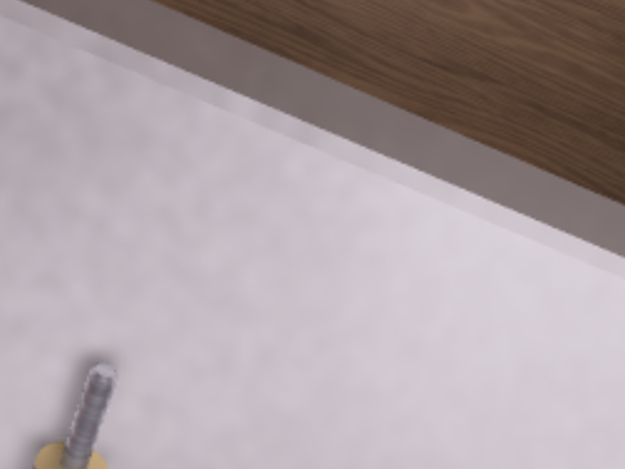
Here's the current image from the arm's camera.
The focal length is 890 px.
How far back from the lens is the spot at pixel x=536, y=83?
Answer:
100.5 centimetres
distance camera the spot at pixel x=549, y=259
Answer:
11.6 centimetres
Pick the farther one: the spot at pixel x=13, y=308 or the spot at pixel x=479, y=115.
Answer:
the spot at pixel x=479, y=115
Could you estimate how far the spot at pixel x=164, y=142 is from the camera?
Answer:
11.0 centimetres
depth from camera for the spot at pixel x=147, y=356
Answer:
12.3 centimetres
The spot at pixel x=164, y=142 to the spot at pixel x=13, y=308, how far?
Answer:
3.3 centimetres
